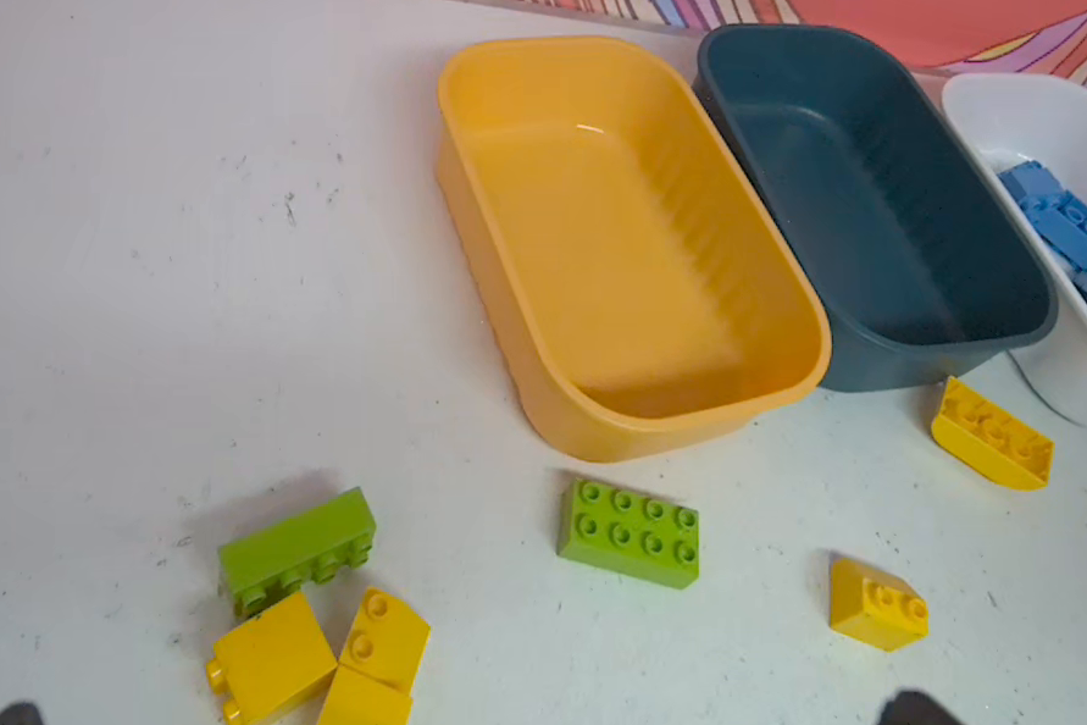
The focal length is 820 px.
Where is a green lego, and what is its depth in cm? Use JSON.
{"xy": [628, 532], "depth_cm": 38.2}
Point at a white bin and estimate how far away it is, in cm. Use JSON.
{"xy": [1019, 115], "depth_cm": 61.5}
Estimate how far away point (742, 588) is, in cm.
40.4
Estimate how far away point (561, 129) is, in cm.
54.7
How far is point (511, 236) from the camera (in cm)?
49.2
